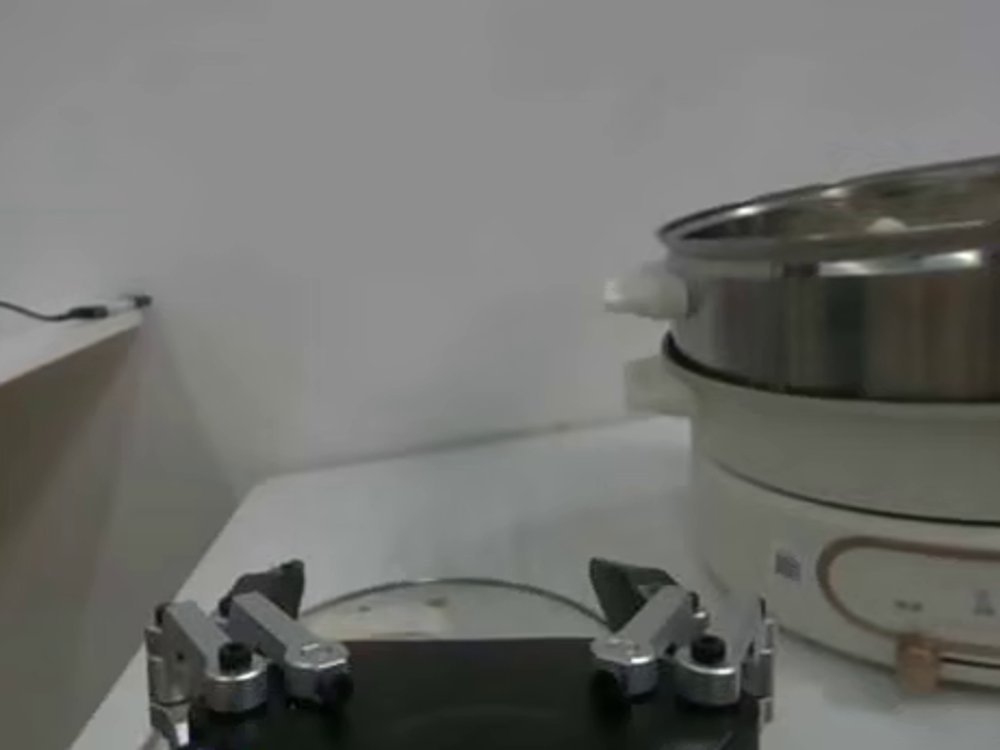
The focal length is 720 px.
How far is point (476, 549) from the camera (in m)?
0.553
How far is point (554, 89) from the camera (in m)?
0.674
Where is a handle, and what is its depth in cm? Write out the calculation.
Location: (649, 295)
Opposite edges: (606, 291), (688, 291)
Size in pixels = 688 - 606 = 82 px
Real size ≈ 4.6 cm
Distance from the camera = focal length × real size / size in pixels = 720 × 4.6 / 82 = 40.4 cm
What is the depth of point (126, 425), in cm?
81.1
